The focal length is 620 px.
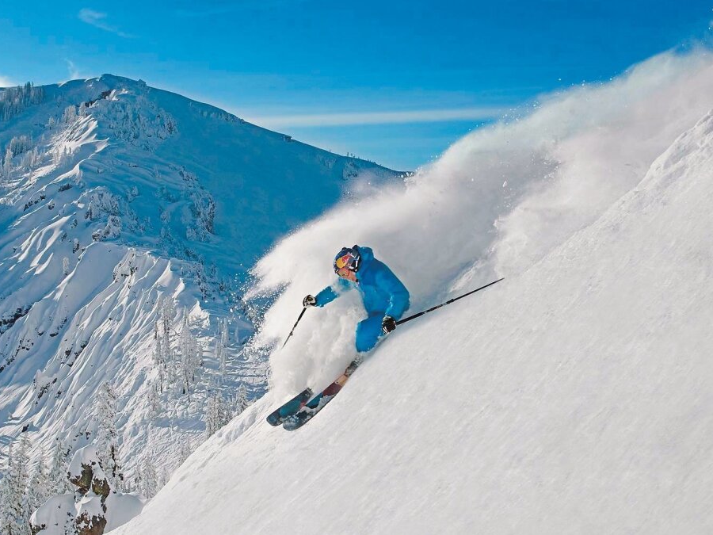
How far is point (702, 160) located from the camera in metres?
5.91

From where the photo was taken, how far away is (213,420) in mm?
71088

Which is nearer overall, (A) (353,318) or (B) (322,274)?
(A) (353,318)

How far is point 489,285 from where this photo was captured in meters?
6.72

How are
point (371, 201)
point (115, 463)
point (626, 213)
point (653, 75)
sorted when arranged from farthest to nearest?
point (115, 463) > point (371, 201) > point (653, 75) > point (626, 213)

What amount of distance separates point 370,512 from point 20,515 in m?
50.6

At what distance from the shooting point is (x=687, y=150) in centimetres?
625

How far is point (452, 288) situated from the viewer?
7774mm

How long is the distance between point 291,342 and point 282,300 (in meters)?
2.21

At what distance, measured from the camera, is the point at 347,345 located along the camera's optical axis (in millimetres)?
8000

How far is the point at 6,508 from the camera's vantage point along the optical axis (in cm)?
4512

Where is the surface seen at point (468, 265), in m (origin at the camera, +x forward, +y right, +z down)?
(8.10, 1.44, -0.02)

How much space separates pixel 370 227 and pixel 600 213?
375 cm

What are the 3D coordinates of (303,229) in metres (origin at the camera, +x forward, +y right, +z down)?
(12.33, -1.05, -0.76)

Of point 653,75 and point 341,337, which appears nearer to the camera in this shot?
point 341,337

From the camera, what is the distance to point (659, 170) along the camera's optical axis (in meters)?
6.25

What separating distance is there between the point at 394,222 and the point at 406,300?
216cm

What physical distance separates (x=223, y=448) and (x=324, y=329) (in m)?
2.10

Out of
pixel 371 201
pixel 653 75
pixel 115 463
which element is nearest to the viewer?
pixel 653 75

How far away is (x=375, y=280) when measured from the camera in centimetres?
801

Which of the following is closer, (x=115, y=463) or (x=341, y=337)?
(x=341, y=337)

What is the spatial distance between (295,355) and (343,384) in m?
1.32

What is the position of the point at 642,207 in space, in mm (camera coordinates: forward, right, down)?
(5882, 2639, -557)
